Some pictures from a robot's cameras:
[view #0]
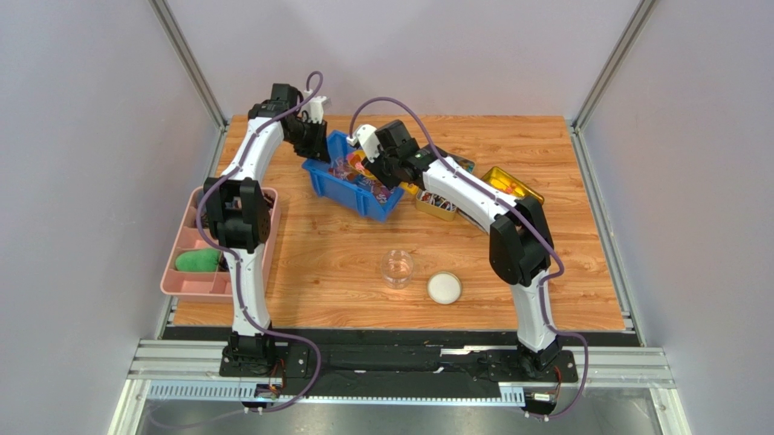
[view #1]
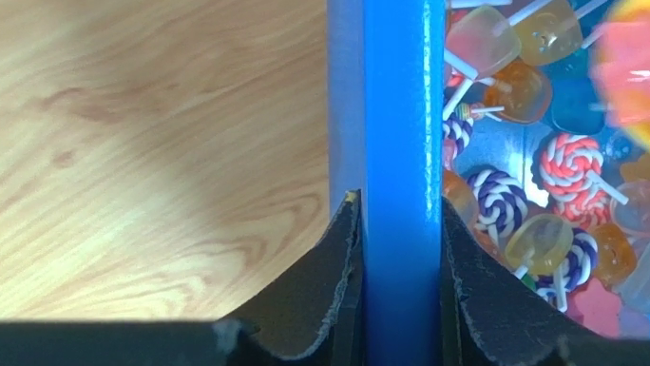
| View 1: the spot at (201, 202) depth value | 25.7 centimetres |
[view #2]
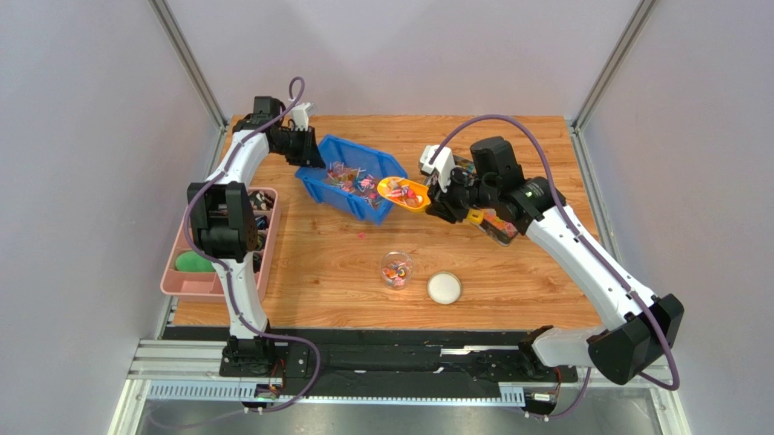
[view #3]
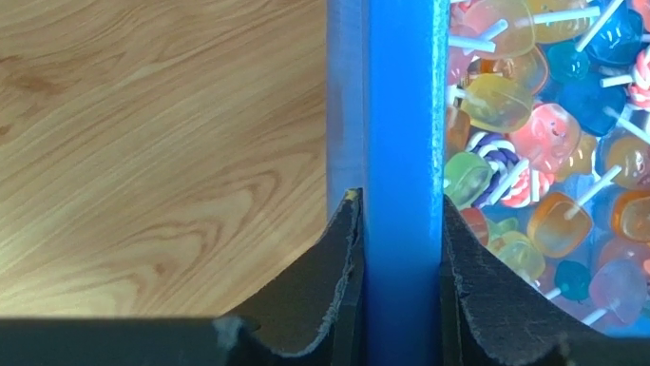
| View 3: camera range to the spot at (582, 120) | 20.6 centimetres |
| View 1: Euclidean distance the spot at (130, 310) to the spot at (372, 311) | 18.5 centimetres |
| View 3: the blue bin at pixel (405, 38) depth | 9.5 centimetres |
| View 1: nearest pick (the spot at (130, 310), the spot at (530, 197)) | the spot at (530, 197) |
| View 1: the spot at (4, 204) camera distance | 24.2 centimetres |
